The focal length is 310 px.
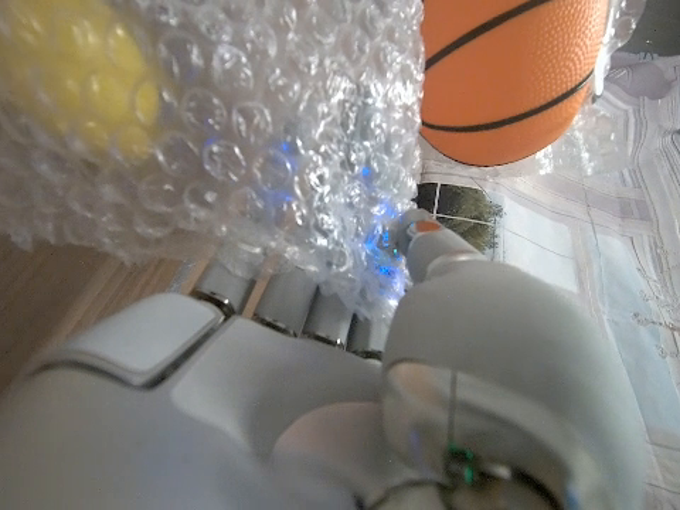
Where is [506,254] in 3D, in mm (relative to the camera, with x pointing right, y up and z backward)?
(295, 0, -566)

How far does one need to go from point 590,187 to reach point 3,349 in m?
0.941

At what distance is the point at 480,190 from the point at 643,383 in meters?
0.381

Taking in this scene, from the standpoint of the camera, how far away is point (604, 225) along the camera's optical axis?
2.167ft

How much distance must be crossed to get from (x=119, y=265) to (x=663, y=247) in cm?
91.3

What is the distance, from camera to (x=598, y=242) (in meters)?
0.634

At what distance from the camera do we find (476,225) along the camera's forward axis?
59.1 centimetres

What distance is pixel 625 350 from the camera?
513 mm

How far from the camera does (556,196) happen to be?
26.94 inches

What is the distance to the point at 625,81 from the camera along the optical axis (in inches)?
32.89

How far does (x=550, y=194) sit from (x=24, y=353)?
0.825 metres

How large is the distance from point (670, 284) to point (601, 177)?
0.836 feet

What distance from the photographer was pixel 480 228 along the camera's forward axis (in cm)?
58.8

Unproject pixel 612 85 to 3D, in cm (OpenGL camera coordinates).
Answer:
(68.9, 39.5, -82.6)

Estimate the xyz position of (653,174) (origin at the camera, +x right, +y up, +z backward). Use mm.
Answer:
(718, 169, -743)

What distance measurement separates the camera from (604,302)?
56.0cm

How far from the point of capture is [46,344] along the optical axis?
189 millimetres
